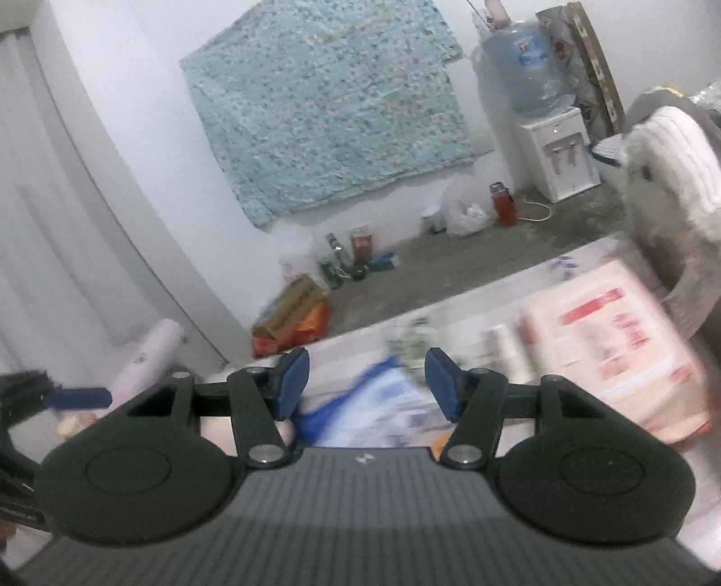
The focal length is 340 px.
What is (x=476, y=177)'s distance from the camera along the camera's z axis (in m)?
1.44

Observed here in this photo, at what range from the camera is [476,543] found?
3.5 cm

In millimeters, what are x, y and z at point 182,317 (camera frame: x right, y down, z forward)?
(-848, 191, 1420)

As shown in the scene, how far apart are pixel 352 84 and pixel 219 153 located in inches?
31.65

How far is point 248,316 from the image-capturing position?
1.46 m

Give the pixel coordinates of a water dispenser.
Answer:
[554, 148]

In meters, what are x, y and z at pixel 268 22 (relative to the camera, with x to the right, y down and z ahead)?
(-0.450, -1.240, 1.235)

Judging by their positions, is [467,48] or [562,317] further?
[467,48]

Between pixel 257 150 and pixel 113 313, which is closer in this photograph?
pixel 113 313

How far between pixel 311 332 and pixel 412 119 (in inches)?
40.52

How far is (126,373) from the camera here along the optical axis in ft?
3.02

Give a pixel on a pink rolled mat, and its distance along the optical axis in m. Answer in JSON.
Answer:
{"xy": [149, 356], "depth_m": 0.943}

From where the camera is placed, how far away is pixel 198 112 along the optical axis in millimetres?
1533

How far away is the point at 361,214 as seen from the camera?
164.0 centimetres

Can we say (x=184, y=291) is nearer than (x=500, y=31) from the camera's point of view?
No

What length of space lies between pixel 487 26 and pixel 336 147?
0.89 m

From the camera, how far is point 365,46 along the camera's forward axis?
1.24 metres

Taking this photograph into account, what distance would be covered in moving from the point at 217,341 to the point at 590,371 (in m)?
1.56

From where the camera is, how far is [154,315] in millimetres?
1319
